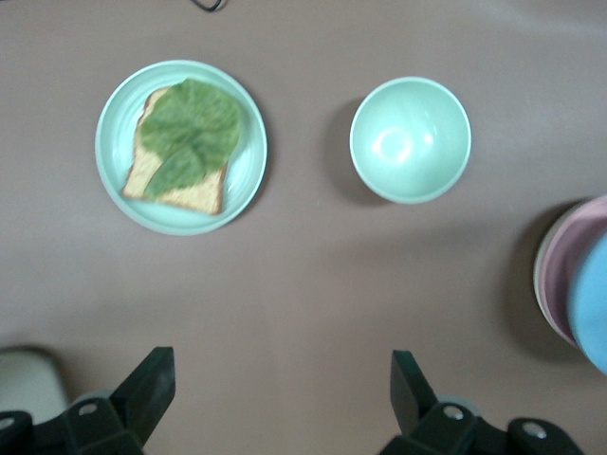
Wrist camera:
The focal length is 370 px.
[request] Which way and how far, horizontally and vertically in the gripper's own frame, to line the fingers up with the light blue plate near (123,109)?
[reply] 20.8 centimetres to the left / 18.3 centimetres up
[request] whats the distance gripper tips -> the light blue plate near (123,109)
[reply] 39.9 centimetres
